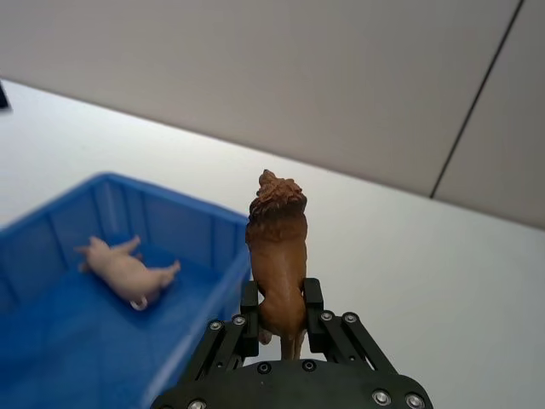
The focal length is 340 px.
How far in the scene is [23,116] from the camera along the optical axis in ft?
1.810

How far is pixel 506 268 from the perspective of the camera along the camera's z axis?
391 millimetres

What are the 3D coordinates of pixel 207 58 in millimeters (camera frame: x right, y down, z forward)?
(-98, -224, 511)

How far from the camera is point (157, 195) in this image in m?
0.309

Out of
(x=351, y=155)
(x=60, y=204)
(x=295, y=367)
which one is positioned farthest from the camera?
(x=351, y=155)

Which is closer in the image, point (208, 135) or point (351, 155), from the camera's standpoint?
point (351, 155)

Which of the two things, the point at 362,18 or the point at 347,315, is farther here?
the point at 362,18

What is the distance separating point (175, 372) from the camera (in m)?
0.182

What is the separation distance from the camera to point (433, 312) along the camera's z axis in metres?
0.328

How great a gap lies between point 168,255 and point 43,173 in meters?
0.238

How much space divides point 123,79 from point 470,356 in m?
0.628

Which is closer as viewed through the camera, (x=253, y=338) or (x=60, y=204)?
(x=253, y=338)

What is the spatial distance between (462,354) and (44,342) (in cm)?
34.4

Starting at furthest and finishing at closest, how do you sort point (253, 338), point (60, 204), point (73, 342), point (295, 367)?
point (60, 204) > point (73, 342) > point (253, 338) > point (295, 367)

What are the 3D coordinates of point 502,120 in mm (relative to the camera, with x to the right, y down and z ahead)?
(290, -106, 416)

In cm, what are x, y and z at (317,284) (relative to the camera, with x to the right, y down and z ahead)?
(2.2, 3.9, 16.3)

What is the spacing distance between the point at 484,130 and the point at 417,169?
0.314ft

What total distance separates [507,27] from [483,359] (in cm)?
35.0

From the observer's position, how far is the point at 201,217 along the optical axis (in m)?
0.304

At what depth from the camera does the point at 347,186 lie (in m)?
0.496

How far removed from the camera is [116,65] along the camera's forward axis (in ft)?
1.865

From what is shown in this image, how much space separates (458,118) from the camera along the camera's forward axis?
433mm

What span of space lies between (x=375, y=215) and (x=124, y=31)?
0.479 meters
